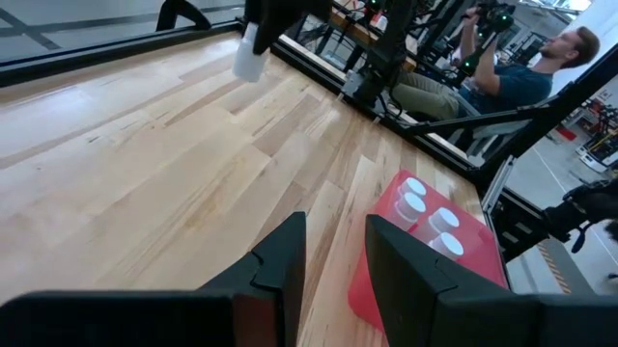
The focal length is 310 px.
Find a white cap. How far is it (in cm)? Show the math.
Pixel: (445, 221)
Edges: (435, 211), (452, 228)
Span in pixels = √((452 - 435)² + (228 - 211)²) = 24 px
Real span ≈ 3.3 cm
Depth = focal length · real span / span in pixels = 310 · 3.3 / 24 = 42.6 cm
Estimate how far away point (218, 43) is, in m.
0.672
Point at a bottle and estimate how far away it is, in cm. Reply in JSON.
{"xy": [249, 63], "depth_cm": 43.2}
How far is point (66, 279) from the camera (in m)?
0.240
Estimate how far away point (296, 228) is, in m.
0.091
